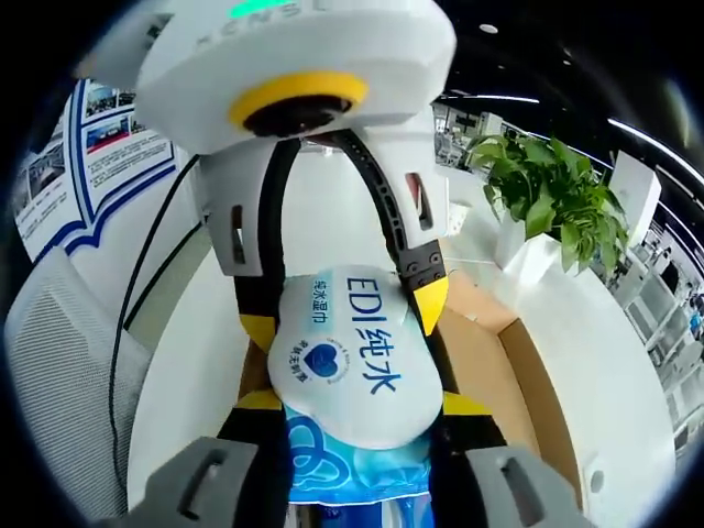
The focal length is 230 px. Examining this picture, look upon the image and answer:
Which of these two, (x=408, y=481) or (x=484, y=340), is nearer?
(x=408, y=481)

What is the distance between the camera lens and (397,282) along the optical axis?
0.446 feet

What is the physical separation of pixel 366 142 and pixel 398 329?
0.274 feet

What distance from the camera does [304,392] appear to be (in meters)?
0.082

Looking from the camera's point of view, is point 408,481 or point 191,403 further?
point 191,403

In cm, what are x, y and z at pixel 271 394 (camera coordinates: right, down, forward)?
(-3.9, 4.8, 8.7)

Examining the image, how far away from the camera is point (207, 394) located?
193mm

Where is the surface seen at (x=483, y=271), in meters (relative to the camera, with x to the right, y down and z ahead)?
(0.247, -0.026, 0.427)

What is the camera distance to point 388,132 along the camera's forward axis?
0.073 metres

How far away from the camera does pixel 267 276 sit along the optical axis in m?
0.104

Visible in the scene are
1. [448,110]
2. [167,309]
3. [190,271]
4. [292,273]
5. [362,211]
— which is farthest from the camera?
[448,110]

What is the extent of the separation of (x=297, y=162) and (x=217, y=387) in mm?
1065

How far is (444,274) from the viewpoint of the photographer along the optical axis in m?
0.113

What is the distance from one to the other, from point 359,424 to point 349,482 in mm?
27

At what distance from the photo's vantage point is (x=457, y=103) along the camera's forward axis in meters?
4.225

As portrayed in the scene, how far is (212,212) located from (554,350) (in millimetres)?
464

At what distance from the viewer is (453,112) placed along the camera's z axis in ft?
14.440
